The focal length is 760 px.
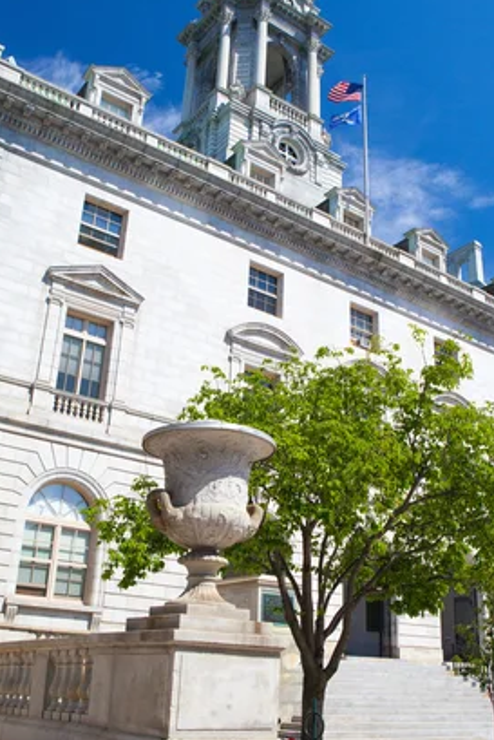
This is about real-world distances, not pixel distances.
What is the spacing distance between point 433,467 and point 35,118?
15.4m

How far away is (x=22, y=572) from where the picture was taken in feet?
62.3

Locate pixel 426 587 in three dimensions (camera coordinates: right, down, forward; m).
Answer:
(3.66, 4.42, 15.36)

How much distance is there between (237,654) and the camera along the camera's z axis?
21.8ft

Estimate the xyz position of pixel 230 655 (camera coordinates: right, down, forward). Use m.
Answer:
(-0.14, 2.47, 6.61)

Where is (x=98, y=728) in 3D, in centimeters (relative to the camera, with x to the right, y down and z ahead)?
(-134, 324, 699)

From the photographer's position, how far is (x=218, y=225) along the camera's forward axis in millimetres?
25958

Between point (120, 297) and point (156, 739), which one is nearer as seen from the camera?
point (156, 739)

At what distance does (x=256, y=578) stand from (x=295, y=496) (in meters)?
6.77

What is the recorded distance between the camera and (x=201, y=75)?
146ft

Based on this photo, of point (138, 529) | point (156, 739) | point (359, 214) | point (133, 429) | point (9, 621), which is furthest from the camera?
point (359, 214)

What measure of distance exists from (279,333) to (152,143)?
25.0ft

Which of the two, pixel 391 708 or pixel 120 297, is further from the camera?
pixel 120 297

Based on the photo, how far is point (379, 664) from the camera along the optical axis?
22.6 m

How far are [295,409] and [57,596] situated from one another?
8631 mm

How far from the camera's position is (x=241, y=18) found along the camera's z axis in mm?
42292

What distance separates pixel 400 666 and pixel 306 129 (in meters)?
27.0

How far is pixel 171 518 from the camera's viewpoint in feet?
23.8

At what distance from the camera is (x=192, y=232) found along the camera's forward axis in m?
25.2

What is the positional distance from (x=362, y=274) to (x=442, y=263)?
727 centimetres

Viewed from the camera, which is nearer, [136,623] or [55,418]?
[136,623]

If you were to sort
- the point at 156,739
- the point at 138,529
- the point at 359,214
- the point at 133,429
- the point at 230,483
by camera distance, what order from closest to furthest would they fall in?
the point at 156,739 → the point at 230,483 → the point at 138,529 → the point at 133,429 → the point at 359,214

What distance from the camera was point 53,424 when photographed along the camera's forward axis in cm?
2030
